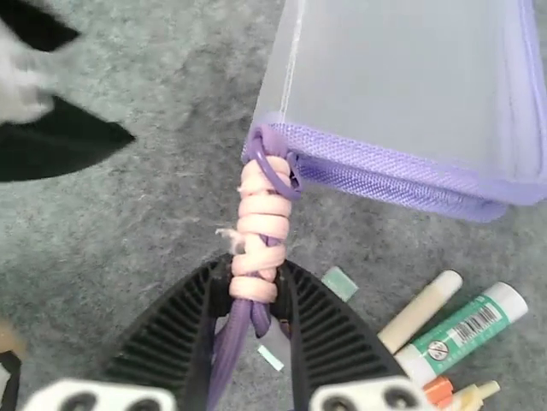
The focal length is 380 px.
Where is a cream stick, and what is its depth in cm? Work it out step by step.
Location: (419, 312)
Endpoints: (412, 300), (430, 318)
Size in the image = sqrt((430 - 412)^2 + (318 - 300)^2) = 25 px
Physical size ≈ 1.3 cm
Distance from the camera = focal length * physical size / size in the image = 380 * 1.3 / 25 = 19.8 cm
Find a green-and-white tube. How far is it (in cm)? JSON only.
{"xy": [461, 329], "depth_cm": 19.8}
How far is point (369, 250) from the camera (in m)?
0.217
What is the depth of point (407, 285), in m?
0.216
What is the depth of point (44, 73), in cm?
21.9
